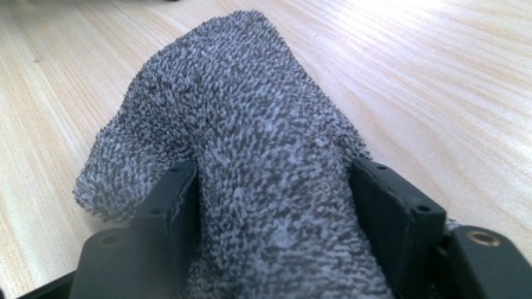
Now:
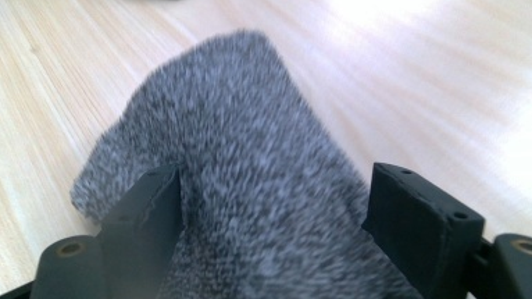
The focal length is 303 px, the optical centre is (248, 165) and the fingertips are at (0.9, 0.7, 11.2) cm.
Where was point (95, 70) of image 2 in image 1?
[96, 73]
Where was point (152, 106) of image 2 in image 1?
[149, 92]
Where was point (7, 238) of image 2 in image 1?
[2, 244]
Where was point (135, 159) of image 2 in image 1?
[141, 150]
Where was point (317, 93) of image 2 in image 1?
[326, 77]
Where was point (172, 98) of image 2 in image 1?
[169, 79]
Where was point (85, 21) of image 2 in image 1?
[87, 29]
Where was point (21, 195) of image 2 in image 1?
[18, 200]
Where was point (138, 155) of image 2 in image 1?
[143, 146]
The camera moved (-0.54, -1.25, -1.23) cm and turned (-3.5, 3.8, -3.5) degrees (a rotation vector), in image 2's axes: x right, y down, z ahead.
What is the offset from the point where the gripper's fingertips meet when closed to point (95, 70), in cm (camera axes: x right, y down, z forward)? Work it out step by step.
In image 1: (96, 73)
Lens distortion: small
Without the rotation = (96, 73) rotated by (3.5, -3.8, 3.5) degrees = (73, 38)
Shift in y = 38 - 70 = -32 px
Pixels from centre = 38 - 165 = -127 px
Depth = (focal length * move down - pixels from centre * move ahead) / shift = (303 * (-1.25) - (-127) * (-1.23)) / (-32) = (-378.75 - 156.21) / (-32) = -534.96 / (-32) = 16.7 cm
Right of the camera = (x - centre x) * depth / focal length = (95 - 248) * 16.7 / 303 = -8.4 cm
Down from the camera = (y - centre y) * depth / focal length = (70 - 165) * 16.7 / 303 = -5.2 cm
From the fingertips = (right, down, depth) - fingertips = (-8.4, -5.2, 16.7) - (0.9, 0.7, 11.2) = (-9.3, -5.9, 5.5) cm
Between the fingers? no
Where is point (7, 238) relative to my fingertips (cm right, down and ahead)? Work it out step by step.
In image 1: (2, 244)
Lens distortion: small
Without the rotation = (2, 244) rotated by (3.5, -3.8, 3.5) degrees = (-34, 212)
Shift in x = -34 - 7 = -41 px
Pixels from centre = -34 - 248 = -282 px
Depth = (focal length * move right - pixels from centre * move ahead) / shift = (303 * (-0.54) - (-282) * (-1.23)) / (-41) = (-163.62 - 346.86) / (-41) = -510.48 / (-41) = 12.5 cm
Right of the camera = (x - centre x) * depth / focal length = (7 - 248) * 12.5 / 303 = -9.9 cm
Down from the camera = (y - centre y) * depth / focal length = (238 - 165) * 12.5 / 303 = 3.0 cm
From the fingertips = (right, down, depth) - fingertips = (-9.9, 3.0, 12.5) - (0.9, 0.7, 11.2) = (-10.8, 2.3, 1.3) cm
Between the fingers? no
